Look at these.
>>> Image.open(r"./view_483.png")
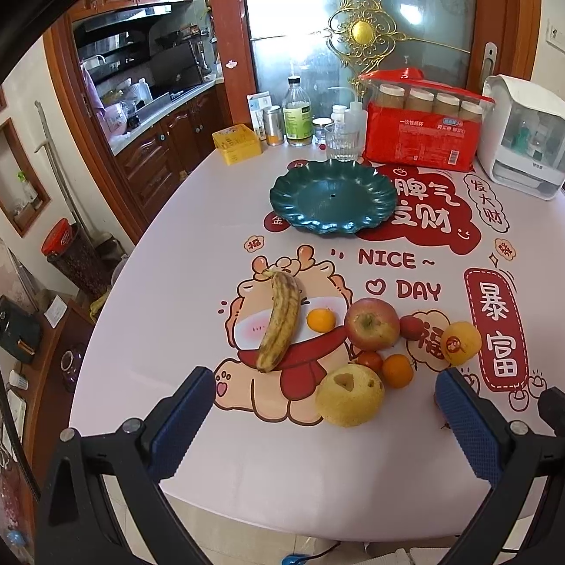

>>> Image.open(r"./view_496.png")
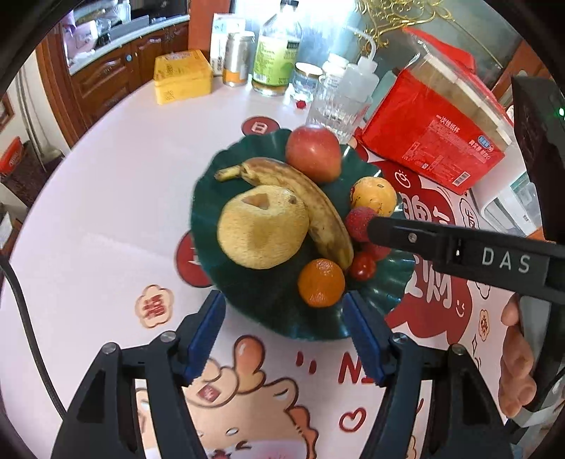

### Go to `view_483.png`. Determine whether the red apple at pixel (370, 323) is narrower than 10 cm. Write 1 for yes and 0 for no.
1

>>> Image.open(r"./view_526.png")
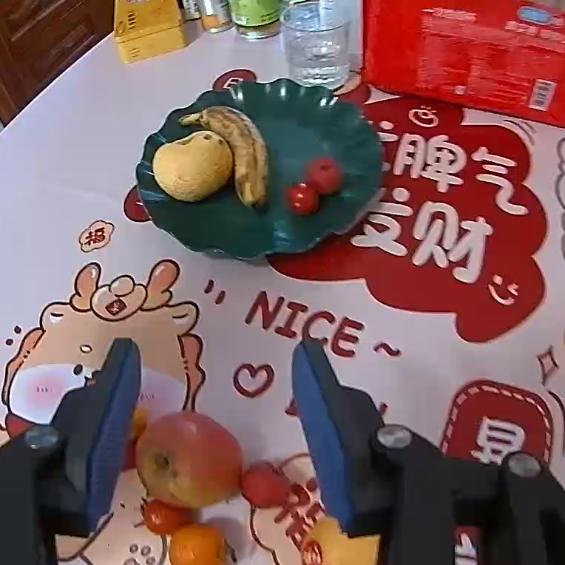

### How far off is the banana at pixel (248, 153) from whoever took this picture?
about 41.5 cm

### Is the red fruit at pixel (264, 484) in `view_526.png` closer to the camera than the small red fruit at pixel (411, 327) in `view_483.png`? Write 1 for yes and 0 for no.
1

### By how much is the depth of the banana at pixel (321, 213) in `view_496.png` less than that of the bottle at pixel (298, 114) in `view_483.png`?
37.6 cm

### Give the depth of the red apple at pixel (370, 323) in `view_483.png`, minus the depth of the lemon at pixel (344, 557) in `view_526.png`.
9.7 cm

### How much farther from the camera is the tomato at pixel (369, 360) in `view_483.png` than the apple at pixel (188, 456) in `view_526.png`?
5.5 cm

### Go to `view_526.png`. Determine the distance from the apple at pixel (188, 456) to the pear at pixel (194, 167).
about 24.4 cm

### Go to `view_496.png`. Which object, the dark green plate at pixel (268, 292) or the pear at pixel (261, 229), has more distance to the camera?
the dark green plate

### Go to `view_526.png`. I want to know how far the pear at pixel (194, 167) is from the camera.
about 39.9 cm

